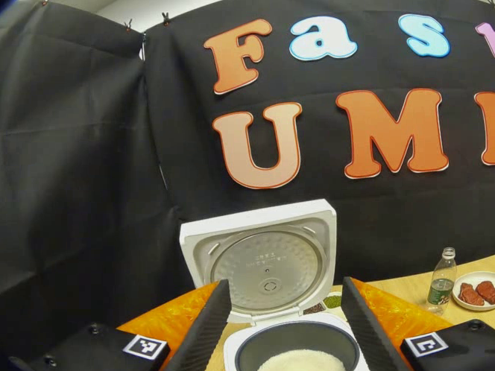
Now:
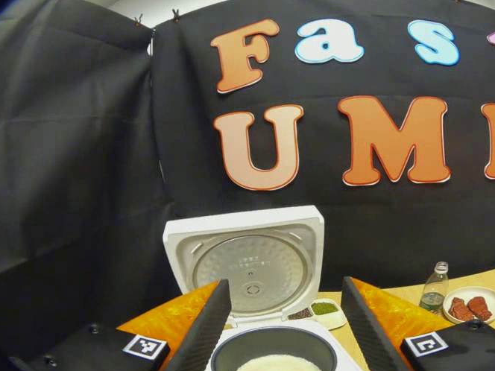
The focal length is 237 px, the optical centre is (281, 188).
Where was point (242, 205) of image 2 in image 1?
[246, 205]
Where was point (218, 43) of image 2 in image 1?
[212, 45]
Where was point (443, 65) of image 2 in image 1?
[435, 57]
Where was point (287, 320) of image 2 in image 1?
[304, 315]
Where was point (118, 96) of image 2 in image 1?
[115, 103]
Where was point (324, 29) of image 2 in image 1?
[317, 26]
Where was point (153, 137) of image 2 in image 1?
[151, 142]
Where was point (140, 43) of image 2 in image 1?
[132, 48]
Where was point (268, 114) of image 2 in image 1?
[267, 113]
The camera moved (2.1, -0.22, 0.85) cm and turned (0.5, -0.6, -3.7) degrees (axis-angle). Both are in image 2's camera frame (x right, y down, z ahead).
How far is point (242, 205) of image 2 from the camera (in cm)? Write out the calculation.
Same point in image 1: (246, 205)
Lens distortion: small
Without the rotation = (246, 205) rotated by (-0.5, 0.6, 3.7) degrees = (247, 205)
Shift in x = 247 - 242 = 5 px, too small to triangulate
Depth by eye ~ 86.1 cm
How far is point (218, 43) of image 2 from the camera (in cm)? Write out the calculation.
Same point in image 1: (212, 45)
Lens distortion: too large to triangulate
Depth by eye ~ 76.6 cm
